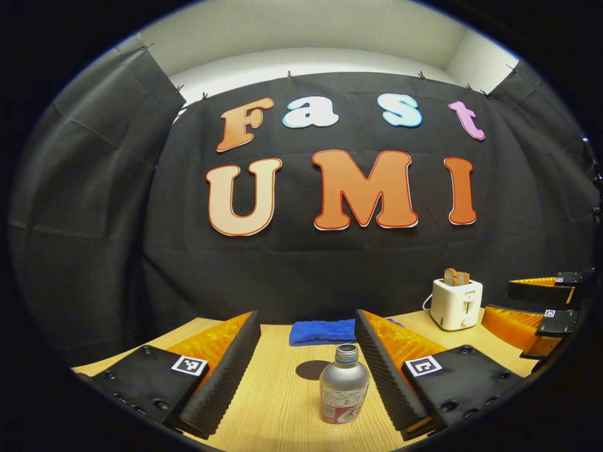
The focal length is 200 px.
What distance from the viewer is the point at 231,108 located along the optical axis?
79.8 centimetres

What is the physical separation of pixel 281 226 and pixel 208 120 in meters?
0.731

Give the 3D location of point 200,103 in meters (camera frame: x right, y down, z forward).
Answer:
(-0.571, -0.790, 0.829)

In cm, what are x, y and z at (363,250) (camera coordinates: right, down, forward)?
(19.8, 8.9, 61.1)

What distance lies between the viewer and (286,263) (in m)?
0.635

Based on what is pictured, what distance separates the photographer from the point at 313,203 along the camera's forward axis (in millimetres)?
640

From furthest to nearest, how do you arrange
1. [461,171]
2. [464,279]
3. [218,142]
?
[218,142]
[461,171]
[464,279]

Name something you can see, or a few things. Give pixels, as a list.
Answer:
- wall cloth [91, 207]
- silver metal bottle [343, 393]

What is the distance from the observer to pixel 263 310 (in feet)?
2.086

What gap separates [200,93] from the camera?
3.013 feet

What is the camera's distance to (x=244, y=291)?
2.120 feet

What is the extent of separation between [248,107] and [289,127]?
28.5 centimetres

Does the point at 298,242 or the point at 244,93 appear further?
the point at 244,93

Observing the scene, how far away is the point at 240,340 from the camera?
97 mm

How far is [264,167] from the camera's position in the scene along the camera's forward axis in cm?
68.8

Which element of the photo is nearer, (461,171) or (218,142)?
(461,171)

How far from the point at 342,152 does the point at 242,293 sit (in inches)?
25.80

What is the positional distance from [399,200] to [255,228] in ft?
1.625
